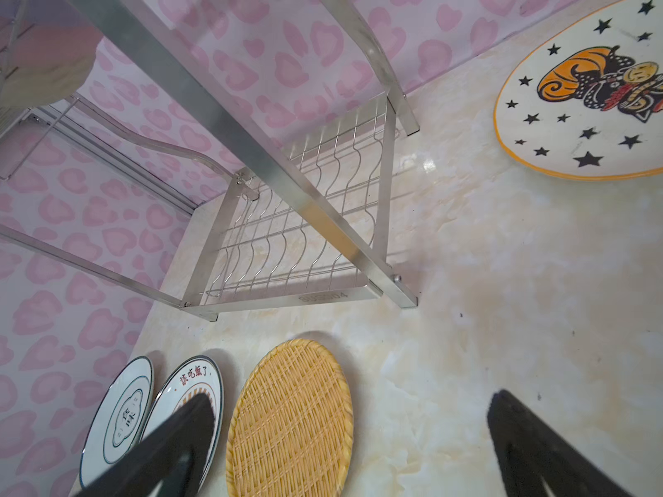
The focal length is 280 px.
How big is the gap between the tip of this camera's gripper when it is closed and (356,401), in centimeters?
22.1

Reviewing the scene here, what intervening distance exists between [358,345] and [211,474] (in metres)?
0.25

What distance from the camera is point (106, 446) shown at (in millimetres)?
538

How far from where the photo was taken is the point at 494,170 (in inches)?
12.32

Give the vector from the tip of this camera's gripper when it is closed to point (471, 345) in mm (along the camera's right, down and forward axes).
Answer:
(123, 32, 153)

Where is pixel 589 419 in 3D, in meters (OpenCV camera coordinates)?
(0.180, 0.112, 0.182)

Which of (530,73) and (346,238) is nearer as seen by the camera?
(346,238)

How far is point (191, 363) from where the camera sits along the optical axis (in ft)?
1.55

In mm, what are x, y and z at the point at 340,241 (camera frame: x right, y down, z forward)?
(8, -5, 215)

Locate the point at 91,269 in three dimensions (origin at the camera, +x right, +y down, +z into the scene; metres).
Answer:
(-0.322, 0.027, 0.396)

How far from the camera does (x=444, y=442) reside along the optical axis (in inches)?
8.98

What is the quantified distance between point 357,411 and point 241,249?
400 millimetres

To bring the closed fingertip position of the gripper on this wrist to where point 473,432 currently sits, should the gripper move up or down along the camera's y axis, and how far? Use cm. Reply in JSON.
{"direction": "down", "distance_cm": 8.9}

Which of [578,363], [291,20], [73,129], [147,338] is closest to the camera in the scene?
[578,363]

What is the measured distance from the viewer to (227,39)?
50.4cm

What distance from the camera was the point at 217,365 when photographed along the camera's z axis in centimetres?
42.2

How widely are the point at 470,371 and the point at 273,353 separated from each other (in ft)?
0.77

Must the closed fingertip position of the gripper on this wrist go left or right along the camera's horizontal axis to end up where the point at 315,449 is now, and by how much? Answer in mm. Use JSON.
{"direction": "left", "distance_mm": 22}

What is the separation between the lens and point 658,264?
7.63 inches

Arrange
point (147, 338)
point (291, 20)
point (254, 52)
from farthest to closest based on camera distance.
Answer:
point (147, 338)
point (254, 52)
point (291, 20)

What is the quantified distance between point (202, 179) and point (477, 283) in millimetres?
788

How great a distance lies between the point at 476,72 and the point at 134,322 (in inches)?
36.51

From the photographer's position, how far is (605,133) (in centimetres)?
24.7

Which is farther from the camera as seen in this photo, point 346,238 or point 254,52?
point 254,52

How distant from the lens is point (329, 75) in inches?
20.53

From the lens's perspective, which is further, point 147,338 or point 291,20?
point 147,338

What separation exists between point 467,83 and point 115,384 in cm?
83.4
